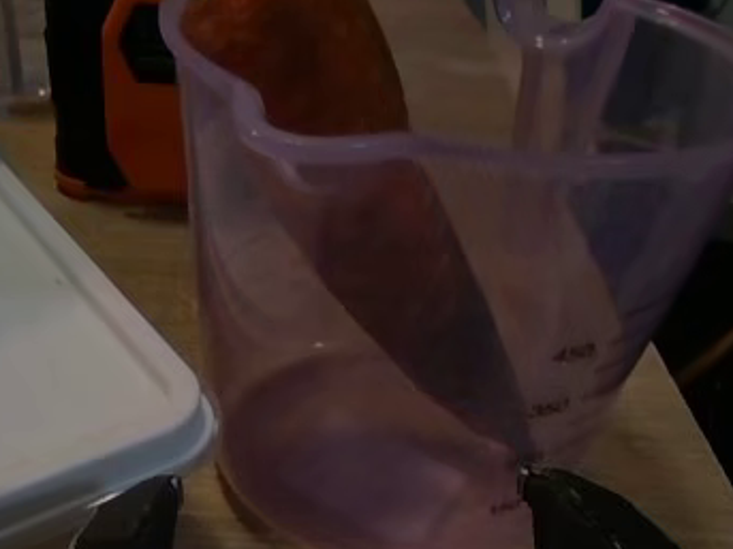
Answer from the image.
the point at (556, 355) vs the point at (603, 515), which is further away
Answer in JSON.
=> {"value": "point at (556, 355)"}
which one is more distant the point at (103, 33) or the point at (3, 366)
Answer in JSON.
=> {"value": "point at (103, 33)"}
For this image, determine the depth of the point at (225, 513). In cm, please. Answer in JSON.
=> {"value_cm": 20.7}
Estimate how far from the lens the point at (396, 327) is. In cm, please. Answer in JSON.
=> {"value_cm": 15.1}
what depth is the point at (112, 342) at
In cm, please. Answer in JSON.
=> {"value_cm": 16.9}
